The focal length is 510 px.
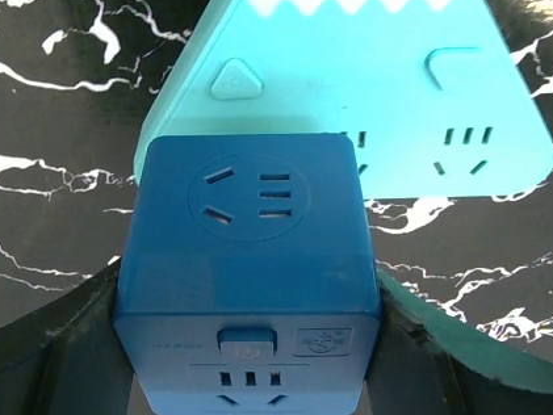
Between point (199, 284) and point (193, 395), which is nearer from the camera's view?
point (199, 284)

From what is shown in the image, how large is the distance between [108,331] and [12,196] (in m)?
0.15

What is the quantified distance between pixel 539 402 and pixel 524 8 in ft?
0.55

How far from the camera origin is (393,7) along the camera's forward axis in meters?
0.14

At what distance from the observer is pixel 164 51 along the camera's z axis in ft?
0.63

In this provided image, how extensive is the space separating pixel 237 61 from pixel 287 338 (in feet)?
0.27

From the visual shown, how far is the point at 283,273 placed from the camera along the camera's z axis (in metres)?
0.12

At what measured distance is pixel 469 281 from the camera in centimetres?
25.6

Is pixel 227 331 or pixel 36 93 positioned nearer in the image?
pixel 227 331

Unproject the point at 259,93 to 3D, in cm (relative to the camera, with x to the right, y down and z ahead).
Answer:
(-0.5, -3.5, 16.0)

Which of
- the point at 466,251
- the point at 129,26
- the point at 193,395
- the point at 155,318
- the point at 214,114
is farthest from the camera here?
the point at 466,251

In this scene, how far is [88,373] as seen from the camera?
96mm

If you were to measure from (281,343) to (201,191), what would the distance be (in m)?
0.04

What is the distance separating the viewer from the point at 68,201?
0.23m

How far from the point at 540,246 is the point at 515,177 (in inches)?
2.96

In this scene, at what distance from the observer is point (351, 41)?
0.15 m

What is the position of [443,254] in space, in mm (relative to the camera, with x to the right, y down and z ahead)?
(79, 22, 247)

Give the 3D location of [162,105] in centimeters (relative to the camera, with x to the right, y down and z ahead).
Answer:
(-3.8, -3.4, 17.1)

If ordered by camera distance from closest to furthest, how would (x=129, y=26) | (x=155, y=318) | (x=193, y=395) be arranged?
(x=155, y=318) < (x=193, y=395) < (x=129, y=26)

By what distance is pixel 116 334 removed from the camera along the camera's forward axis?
0.375 ft

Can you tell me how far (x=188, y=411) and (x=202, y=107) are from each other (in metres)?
0.09

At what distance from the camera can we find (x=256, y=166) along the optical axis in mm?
135
